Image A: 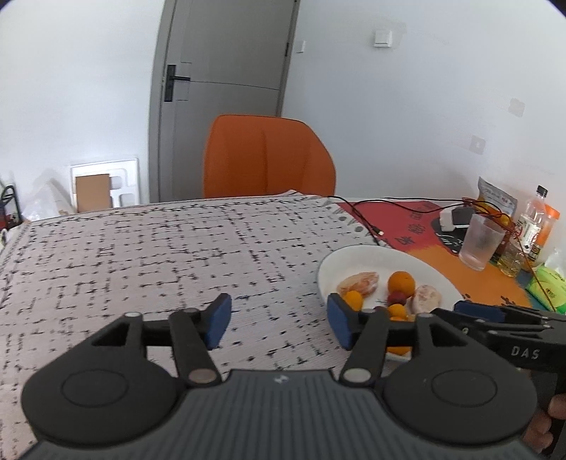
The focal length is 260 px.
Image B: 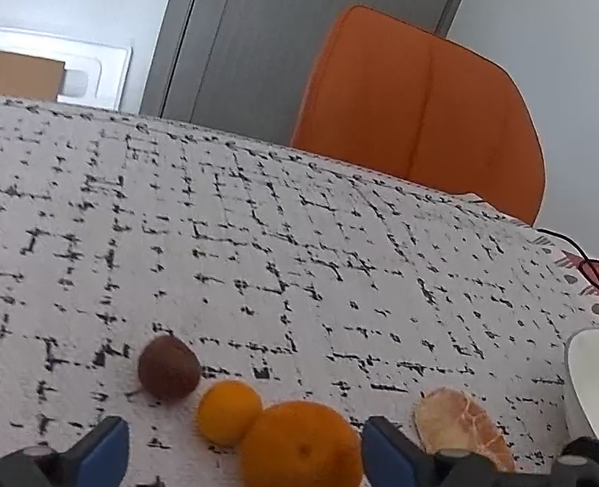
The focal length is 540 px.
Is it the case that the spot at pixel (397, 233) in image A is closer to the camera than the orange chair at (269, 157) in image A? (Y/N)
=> Y
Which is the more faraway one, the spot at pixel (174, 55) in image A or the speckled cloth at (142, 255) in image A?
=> spot at pixel (174, 55) in image A
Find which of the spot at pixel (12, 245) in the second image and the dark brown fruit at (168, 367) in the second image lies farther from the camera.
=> spot at pixel (12, 245) in the second image
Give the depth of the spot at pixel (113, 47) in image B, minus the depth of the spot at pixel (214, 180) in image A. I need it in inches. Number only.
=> 31.8
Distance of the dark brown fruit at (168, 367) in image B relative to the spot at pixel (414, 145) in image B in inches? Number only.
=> 27.9
